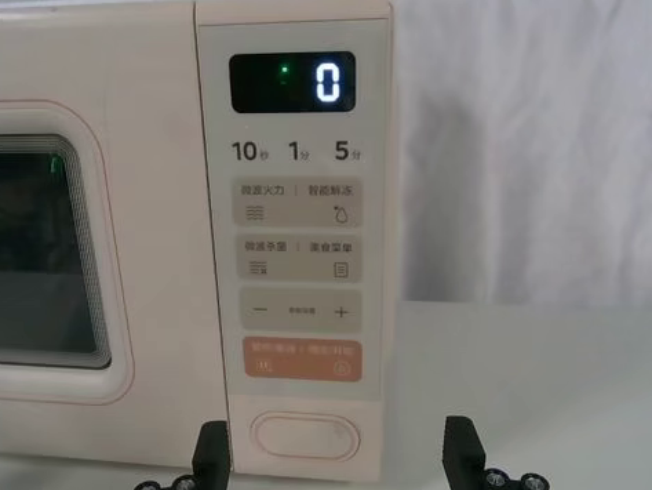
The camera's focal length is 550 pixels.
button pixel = 305,435
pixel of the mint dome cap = Not in frame
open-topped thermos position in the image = No open-topped thermos visible
